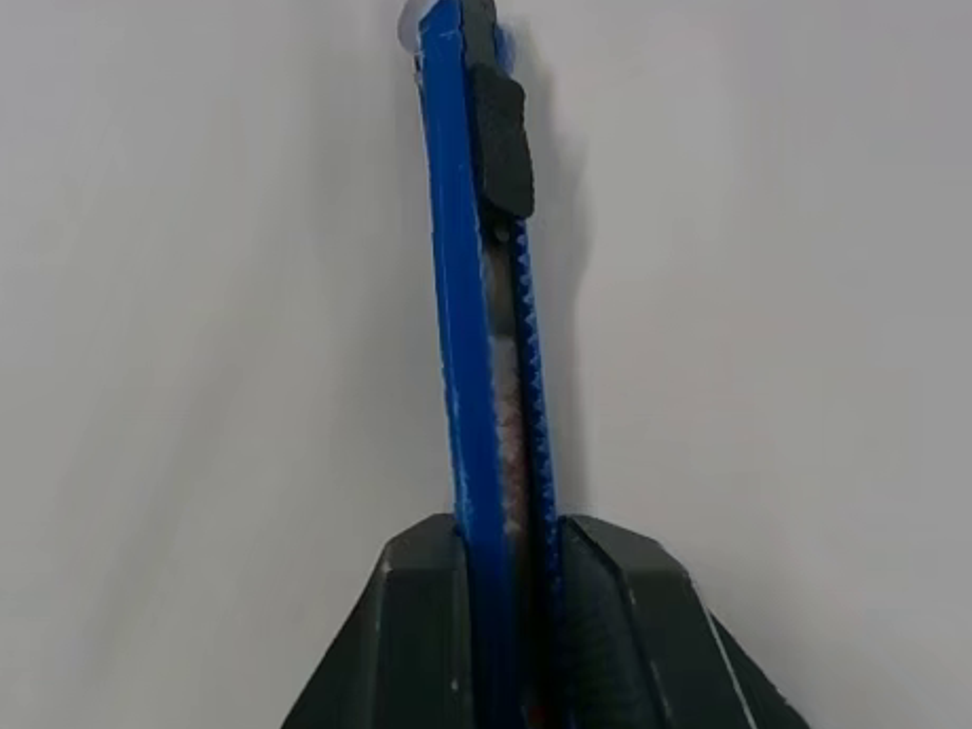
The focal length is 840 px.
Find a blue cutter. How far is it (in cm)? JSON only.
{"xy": [487, 343], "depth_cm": 9.6}
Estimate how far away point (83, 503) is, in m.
0.107
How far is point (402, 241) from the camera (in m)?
0.112
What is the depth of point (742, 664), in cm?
7.0
